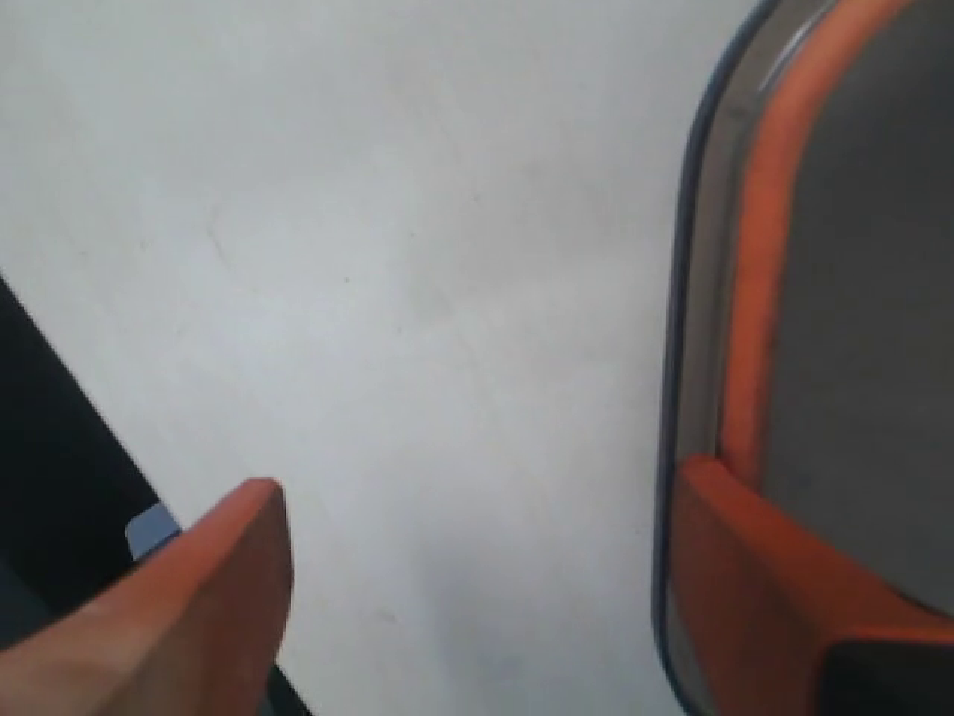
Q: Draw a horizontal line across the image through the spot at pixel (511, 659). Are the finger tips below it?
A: No.
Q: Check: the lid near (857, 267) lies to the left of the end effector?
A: no
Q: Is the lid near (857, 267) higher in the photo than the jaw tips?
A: Yes.
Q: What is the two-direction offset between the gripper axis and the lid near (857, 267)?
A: The in-plane displacement from the gripper axis to the lid near (857, 267) amounts to 6.9 cm to the right and 3.6 cm up.
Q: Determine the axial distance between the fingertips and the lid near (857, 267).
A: For the fingertips to be even with the lid near (857, 267), the arm must advance 3.0 cm.
